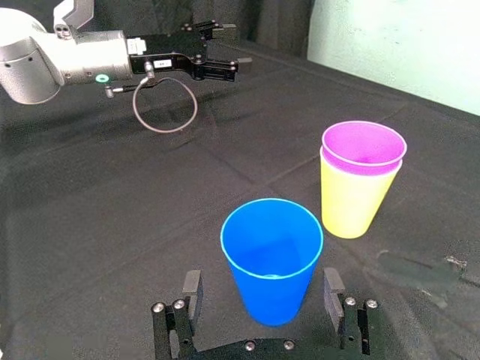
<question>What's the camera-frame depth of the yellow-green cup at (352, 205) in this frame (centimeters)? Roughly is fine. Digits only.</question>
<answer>24</answer>
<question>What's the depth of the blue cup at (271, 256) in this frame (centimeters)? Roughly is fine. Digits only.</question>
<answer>24</answer>
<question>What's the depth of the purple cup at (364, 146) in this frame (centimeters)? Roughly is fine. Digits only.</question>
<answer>26</answer>
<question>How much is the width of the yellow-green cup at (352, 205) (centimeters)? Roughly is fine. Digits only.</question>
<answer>6</answer>
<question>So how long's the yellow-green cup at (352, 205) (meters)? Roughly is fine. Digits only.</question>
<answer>0.10</answer>
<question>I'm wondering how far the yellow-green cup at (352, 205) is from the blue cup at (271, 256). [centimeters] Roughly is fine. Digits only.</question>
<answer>8</answer>
